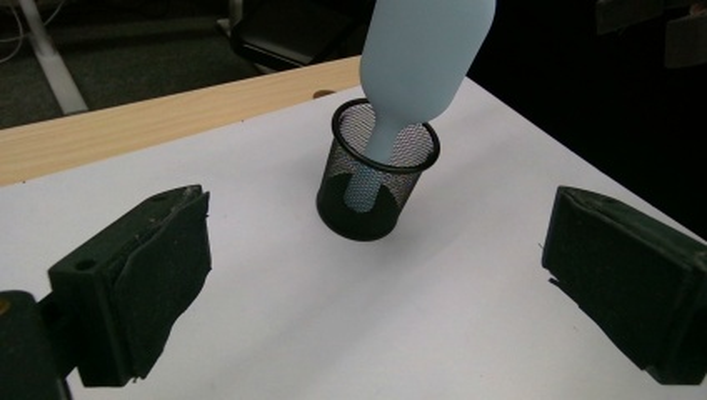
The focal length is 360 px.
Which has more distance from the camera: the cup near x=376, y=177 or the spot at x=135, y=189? The spot at x=135, y=189.
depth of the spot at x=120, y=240 6.3 centimetres.
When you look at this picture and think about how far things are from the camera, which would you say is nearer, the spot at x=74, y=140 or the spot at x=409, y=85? The spot at x=409, y=85.
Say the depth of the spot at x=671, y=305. 6.3 centimetres.
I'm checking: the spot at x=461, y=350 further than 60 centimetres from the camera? No.
